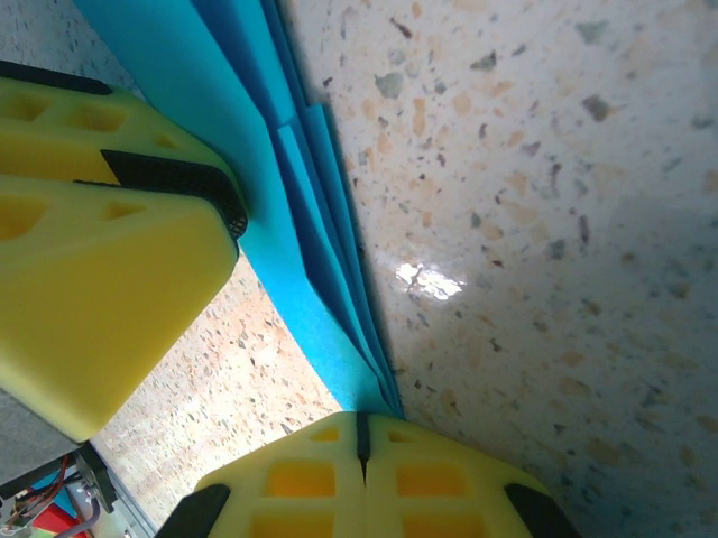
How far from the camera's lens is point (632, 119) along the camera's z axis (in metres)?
0.045

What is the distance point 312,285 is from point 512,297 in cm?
3.7

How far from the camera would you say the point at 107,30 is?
92 mm

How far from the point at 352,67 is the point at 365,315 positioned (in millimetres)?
41

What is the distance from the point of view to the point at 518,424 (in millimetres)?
68

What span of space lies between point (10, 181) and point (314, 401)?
0.074m

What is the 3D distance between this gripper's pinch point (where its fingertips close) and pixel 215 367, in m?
0.066

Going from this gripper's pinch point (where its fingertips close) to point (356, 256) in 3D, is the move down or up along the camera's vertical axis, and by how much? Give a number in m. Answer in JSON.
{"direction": "up", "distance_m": 0.038}

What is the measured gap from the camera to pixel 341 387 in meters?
0.091

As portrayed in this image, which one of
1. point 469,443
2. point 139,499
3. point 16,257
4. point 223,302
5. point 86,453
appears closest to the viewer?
point 16,257

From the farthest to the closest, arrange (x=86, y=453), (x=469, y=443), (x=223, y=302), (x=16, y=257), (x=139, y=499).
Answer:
1. (x=86, y=453)
2. (x=139, y=499)
3. (x=223, y=302)
4. (x=469, y=443)
5. (x=16, y=257)

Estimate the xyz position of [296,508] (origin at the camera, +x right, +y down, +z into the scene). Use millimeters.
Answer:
(-8, 31, 57)

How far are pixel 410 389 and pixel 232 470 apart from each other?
0.034 metres

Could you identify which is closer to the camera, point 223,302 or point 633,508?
point 633,508

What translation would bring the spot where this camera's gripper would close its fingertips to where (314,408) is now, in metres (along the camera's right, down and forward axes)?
(-0.013, -0.002, 0.014)

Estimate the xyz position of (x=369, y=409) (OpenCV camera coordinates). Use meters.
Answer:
(0.002, 0.027, 0.088)

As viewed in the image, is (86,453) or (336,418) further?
(86,453)

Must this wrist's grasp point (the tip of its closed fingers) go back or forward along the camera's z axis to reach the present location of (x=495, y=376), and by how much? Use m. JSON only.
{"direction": "back", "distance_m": 0.025}

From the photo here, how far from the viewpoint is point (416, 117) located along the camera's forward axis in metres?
0.061

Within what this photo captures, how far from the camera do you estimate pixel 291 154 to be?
7.2cm

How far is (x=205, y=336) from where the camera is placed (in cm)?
13.6

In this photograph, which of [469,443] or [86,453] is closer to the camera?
[469,443]

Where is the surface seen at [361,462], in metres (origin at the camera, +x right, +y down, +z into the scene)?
(0.000, 0.030, 0.069)

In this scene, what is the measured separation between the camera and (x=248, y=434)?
5.55 inches

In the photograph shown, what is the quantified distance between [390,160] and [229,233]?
31 mm

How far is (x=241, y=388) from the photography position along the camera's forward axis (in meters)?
0.131
